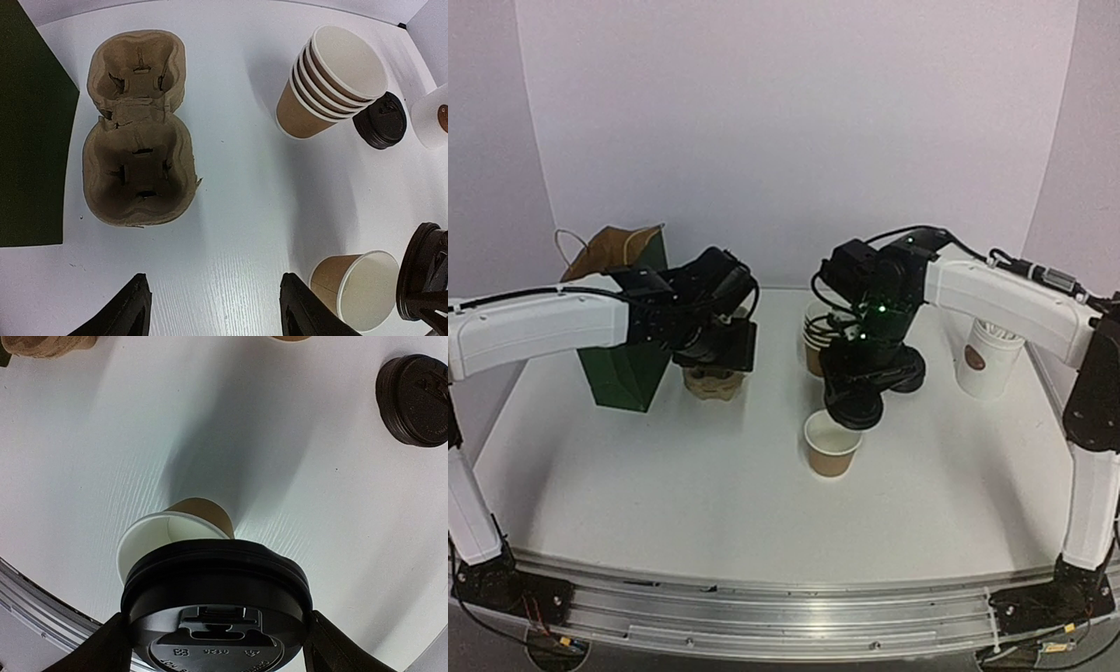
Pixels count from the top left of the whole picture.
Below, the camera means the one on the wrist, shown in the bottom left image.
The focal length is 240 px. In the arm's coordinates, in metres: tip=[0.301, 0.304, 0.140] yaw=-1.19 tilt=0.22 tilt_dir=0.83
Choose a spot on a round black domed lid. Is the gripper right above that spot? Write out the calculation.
Round black domed lid: at (217, 605)
Spot straight below the gripper: (217, 627)
Error right in the picture ≈ 0.002 m
Error up in the picture ≈ 0.026 m
Picture right, in the arm's axes = (cos(yaw), sin(yaw)) = (cos(-1.19), sin(-1.19)) = (0.372, -0.928)
Picture up, in the arm's axes = (-sin(yaw), cos(yaw)) = (0.928, 0.372)
Move = error right · picture right + error up · picture up = 0.002 · (0.372, -0.928) + 0.026 · (0.928, 0.372) = (0.025, 0.008) m
New position = tip + move = (0.301, 0.304) + (0.025, 0.008) = (0.326, 0.312) m
Length of the move = √(0.025² + 0.008²) = 0.026 m
Lined up (within 0.02 m)? 0.026 ≥ 0.02, so no
